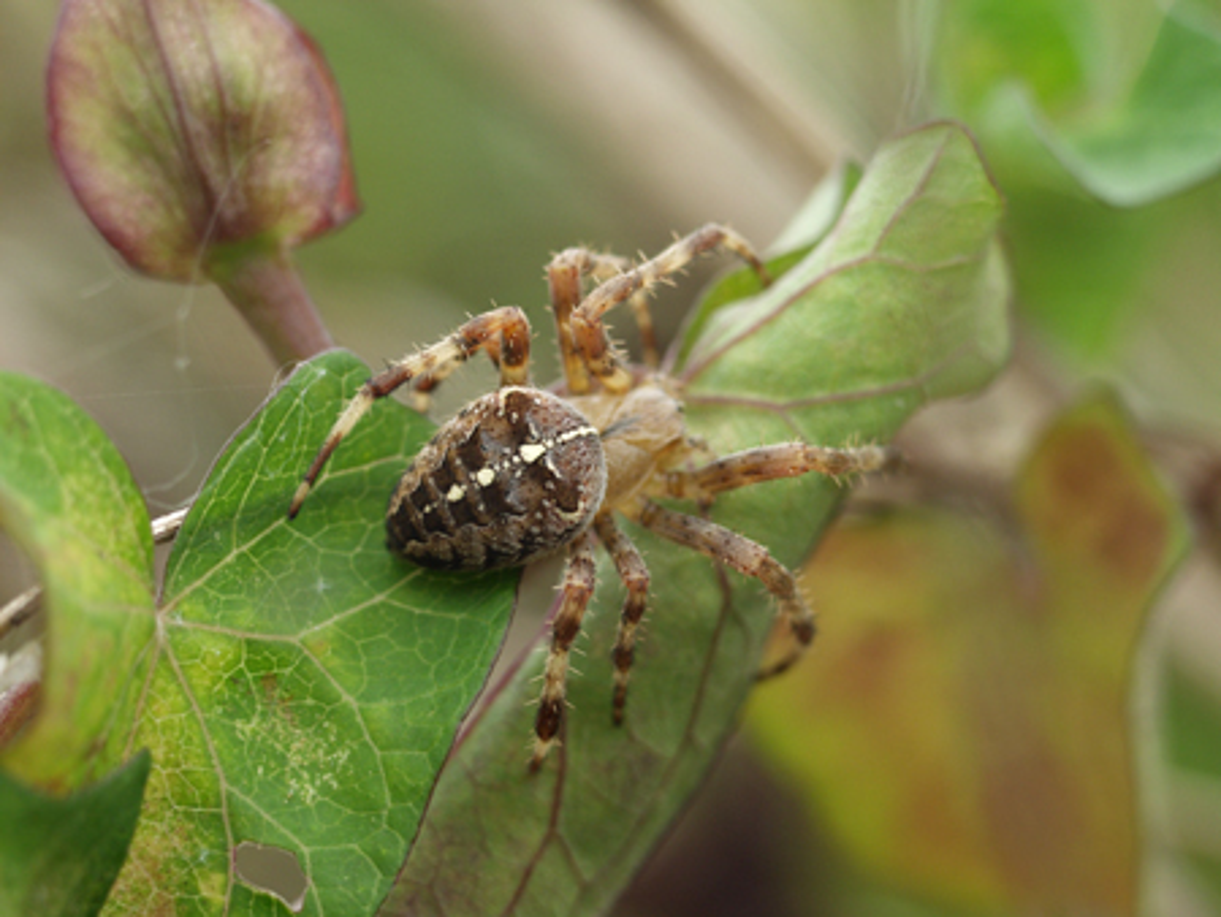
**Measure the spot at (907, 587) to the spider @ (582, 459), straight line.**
About 23mm

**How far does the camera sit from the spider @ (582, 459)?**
About 81mm

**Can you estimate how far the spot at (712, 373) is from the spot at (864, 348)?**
About 7mm

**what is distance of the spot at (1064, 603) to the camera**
About 90mm

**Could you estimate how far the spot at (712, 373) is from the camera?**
About 77mm

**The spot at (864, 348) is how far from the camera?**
About 74mm

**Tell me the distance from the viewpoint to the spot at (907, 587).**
About 92mm

